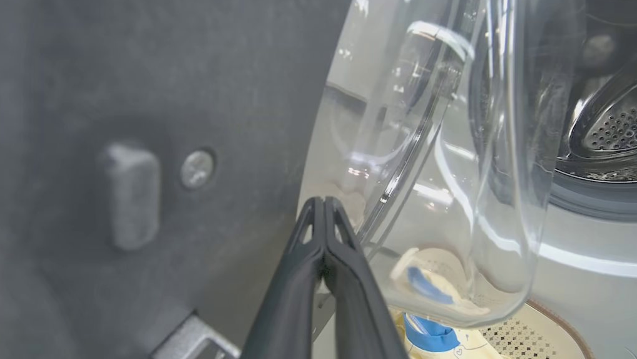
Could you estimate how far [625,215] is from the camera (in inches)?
14.31

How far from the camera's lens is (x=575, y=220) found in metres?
0.404

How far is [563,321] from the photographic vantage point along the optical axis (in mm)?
448

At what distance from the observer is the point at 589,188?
38.8 centimetres

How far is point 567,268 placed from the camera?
0.421 m

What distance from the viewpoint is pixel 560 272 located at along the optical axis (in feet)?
1.410

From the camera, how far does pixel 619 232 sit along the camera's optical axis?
38.0 cm

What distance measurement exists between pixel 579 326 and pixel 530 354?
0.275 ft

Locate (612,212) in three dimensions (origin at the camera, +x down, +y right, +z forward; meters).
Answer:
(0.043, 0.371, 0.371)

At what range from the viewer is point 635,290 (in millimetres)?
383

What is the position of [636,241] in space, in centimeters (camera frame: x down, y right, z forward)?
(8.0, 40.6, 37.4)

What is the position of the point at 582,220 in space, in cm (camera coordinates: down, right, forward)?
(5.5, 35.4, 39.9)

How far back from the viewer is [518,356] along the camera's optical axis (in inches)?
19.54

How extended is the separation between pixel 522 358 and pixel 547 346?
1.95 inches
